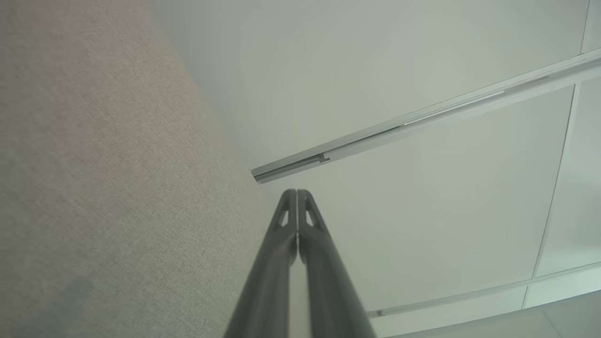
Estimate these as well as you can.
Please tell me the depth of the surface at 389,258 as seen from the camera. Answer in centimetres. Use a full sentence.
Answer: The camera is separated from the surface at 389,258 by 101.2 centimetres.
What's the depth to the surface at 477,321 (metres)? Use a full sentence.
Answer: Relative to the camera, the surface at 477,321 sits at a depth of 1.272 metres.
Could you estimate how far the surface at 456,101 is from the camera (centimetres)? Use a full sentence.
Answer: In camera coordinates, the surface at 456,101 has a depth of 65.8 centimetres.
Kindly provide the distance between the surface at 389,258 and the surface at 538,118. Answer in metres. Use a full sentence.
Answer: The direct distance between the surface at 389,258 and the surface at 538,118 works out to 0.723 metres.
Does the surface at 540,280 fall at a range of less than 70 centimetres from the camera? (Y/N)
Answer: N.
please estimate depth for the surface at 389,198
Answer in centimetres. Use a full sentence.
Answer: The distance between the lens and the surface at 389,198 is 84.1 centimetres.
